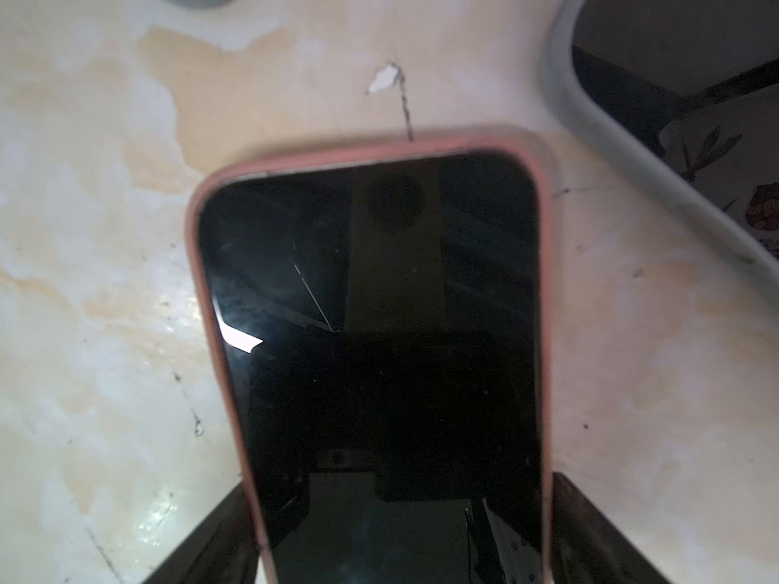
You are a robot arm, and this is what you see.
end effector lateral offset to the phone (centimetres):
0.6 to the right
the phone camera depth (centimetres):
8.5
